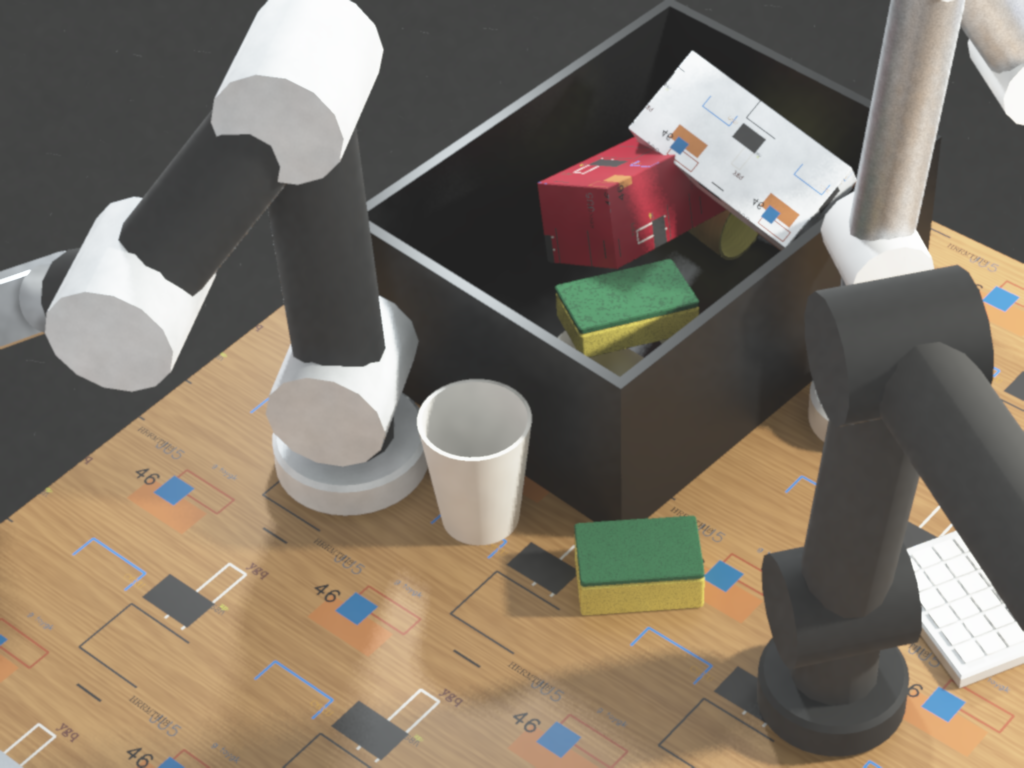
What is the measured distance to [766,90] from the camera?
2137 mm

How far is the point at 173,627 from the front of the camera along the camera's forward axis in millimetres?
1895

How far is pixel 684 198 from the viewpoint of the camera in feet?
6.681

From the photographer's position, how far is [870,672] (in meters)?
1.764

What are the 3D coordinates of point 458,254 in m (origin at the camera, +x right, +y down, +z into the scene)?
(-0.046, -0.112, 2.108)

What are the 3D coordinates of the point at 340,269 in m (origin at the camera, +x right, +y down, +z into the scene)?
(-0.128, -0.086, 1.823)

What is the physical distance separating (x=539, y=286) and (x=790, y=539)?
362 mm

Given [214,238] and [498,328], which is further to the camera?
[498,328]

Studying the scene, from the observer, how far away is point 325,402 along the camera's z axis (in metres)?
1.894

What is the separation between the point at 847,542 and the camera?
1.624m

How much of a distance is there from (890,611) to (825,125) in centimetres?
55.6

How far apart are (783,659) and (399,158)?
2116mm

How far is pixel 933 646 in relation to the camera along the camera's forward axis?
1.845 metres

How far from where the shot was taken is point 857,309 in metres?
1.459

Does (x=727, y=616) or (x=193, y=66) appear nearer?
(x=727, y=616)

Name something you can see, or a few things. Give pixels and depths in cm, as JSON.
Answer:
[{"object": "sponge", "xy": [639, 565], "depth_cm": 187.0}, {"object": "box", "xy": [619, 207], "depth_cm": 196.5}]

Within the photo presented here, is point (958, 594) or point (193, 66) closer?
point (958, 594)

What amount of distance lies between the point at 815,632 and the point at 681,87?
21.32 inches
